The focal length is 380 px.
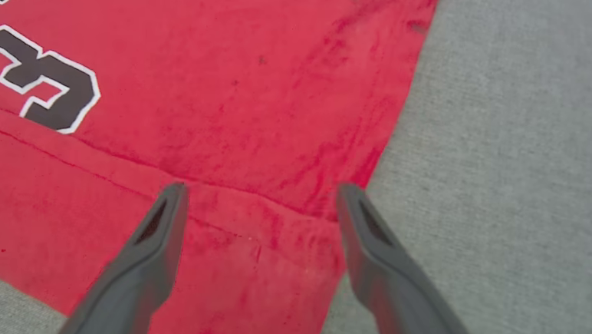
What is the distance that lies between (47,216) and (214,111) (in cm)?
9.2

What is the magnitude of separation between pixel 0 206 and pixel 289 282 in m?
0.14

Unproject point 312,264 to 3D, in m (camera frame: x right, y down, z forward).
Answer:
(0.007, 0.041, 0.159)

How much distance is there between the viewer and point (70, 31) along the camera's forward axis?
0.20 m

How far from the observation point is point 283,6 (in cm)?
21.2

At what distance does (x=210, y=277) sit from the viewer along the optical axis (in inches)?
6.17

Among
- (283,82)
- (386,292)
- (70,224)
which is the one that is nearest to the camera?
(386,292)

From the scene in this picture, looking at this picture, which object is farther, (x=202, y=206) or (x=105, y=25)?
(x=105, y=25)

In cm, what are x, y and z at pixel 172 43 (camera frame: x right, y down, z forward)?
(-6.7, -6.7, 19.8)

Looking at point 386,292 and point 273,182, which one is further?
point 273,182

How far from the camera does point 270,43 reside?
0.662 ft

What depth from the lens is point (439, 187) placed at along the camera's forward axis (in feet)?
0.60

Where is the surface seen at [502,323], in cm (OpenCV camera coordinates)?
(8.7, 6.6, 16.5)

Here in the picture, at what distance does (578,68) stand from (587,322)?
0.13m

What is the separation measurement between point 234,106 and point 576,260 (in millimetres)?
172

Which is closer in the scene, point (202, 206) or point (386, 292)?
point (386, 292)

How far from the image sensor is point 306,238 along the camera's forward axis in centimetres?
16.2

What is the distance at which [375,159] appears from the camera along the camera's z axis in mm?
179

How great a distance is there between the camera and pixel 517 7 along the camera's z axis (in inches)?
8.94

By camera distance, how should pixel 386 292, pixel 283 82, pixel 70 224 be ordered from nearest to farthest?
1. pixel 386 292
2. pixel 70 224
3. pixel 283 82

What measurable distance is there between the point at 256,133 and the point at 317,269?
0.227 feet

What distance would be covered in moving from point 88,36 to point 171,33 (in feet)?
0.15

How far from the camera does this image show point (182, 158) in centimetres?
17.3
